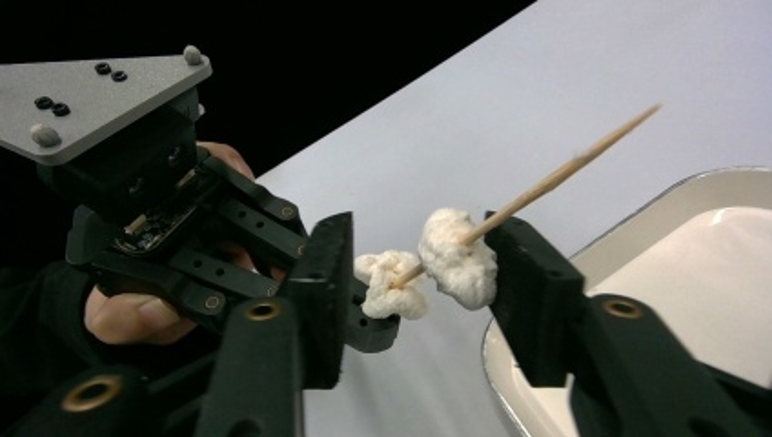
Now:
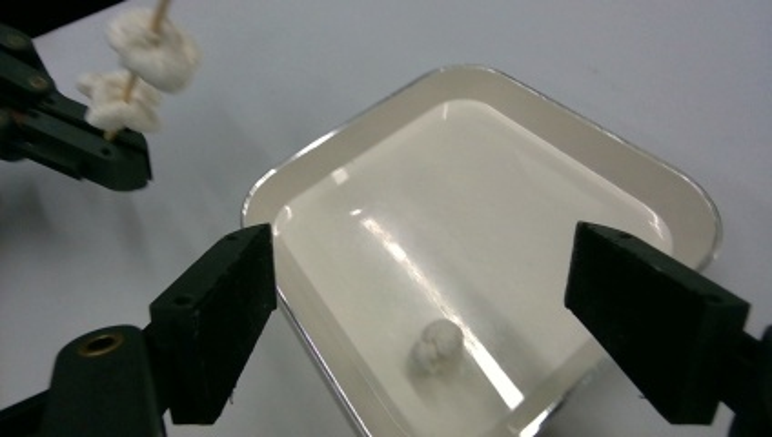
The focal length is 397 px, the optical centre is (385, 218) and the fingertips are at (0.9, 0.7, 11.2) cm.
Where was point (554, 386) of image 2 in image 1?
out of view
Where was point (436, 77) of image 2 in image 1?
[694, 184]
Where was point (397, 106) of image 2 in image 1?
[647, 222]
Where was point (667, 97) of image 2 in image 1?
out of view
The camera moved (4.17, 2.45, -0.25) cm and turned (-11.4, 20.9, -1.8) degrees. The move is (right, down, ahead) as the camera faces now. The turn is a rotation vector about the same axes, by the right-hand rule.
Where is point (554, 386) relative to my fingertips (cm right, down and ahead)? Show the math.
Match in image 1: out of view, so can't triangulate
Estimated depth ≈ 12.4 cm
Right of the camera = (x − centre x) × depth ÷ focal length = (554 − 385) × 12.4 ÷ 397 = 5.3 cm
Down from the camera = (y − centre y) × depth ÷ focal length = (386 − 218) × 12.4 ÷ 397 = 5.2 cm
Offset = (right, down, depth) − fingertips = (5.3, 5.2, 12.4) − (0.9, 0.7, 11.2) = (4.4, 4.5, 1.2) cm
Between the fingers? no
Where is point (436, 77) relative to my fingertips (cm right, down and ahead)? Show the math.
Match in image 1: (694, 184)
Lens distortion: small
Without the rotation = (694, 184) rotated by (11.4, -20.9, 1.8) degrees = (514, 121)
Shift in x = 514 − 436 = 78 px
Pixels from centre = 514 − 385 = 129 px
Depth = (focal length × move right − pixels from centre × move ahead) ÷ shift = (397 × 4.17 − 129 × (-0.25)) ÷ 78 = (1655.49 − (-32.25)) ÷ 78 = 1687.74 ÷ 78 = 21.6 cm
Right of the camera = (x − centre x) × depth ÷ focal length = (436 − 385) × 21.6 ÷ 397 = 2.8 cm
Down from the camera = (y − centre y) × depth ÷ focal length = (77 − 218) × 21.6 ÷ 397 = -7.7 cm
Offset = (right, down, depth) − fingertips = (2.8, -7.7, 21.6) − (0.9, 0.7, 11.2) = (1.9, -8.4, 10.4) cm
Between the fingers? no
